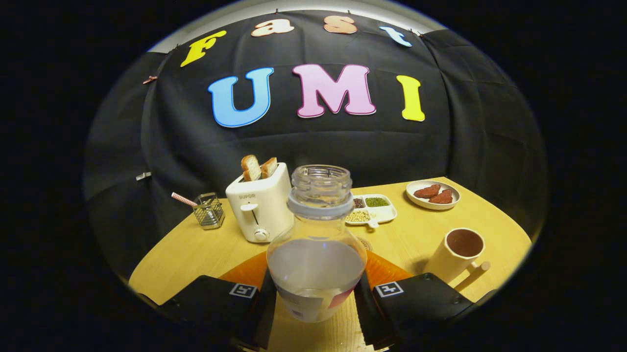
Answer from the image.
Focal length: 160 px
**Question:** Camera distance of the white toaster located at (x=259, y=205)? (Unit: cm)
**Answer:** 30.2 centimeters

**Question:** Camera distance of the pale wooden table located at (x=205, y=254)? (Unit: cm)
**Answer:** 27.5 centimeters

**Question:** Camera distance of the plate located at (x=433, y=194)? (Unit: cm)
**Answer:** 45.7 centimeters

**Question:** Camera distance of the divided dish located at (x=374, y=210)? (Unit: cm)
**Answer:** 43.1 centimeters

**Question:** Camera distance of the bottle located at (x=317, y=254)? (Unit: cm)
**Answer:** 8.2 centimeters

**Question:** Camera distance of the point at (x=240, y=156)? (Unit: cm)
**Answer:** 63.3 centimeters

